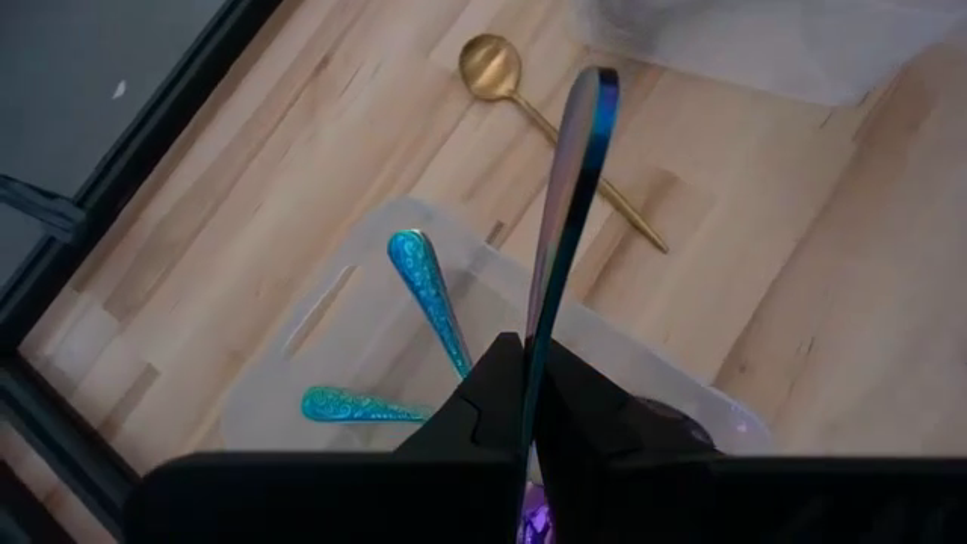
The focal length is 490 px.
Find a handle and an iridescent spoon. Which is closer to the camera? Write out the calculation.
Handle: at (609, 191), depth ≈ 28.3 cm
Iridescent spoon: at (334, 405), depth ≈ 25.4 cm
Comparison: 25.4 < 28.3
Answer: iridescent spoon
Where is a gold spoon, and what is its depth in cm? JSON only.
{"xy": [491, 67], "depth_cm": 30.2}
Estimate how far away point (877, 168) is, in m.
0.264
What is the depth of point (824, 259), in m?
0.258
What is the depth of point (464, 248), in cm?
29.4
